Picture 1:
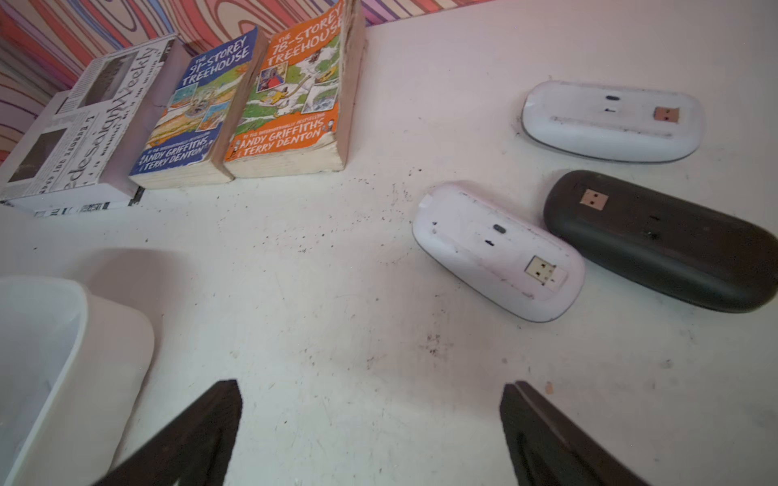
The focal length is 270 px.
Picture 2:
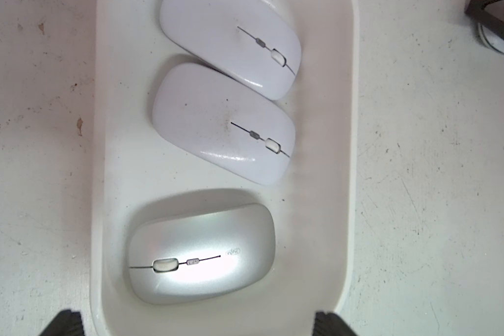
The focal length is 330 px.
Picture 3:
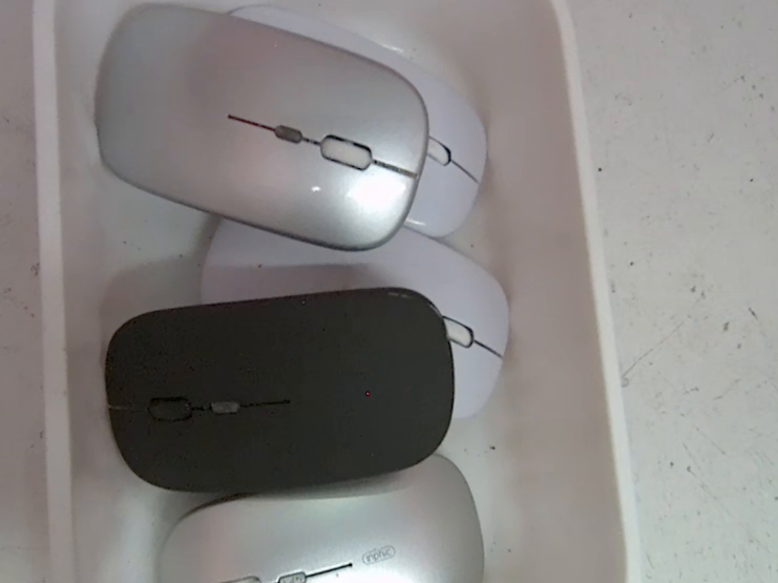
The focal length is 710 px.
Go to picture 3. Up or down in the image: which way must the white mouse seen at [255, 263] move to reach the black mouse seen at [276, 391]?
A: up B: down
B
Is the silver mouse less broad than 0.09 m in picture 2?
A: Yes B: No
A
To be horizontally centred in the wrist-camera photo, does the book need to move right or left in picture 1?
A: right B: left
A
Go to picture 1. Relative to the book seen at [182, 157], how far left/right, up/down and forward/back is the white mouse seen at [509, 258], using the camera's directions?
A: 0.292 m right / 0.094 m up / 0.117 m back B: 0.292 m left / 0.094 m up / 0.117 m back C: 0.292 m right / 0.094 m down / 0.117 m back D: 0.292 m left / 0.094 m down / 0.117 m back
C
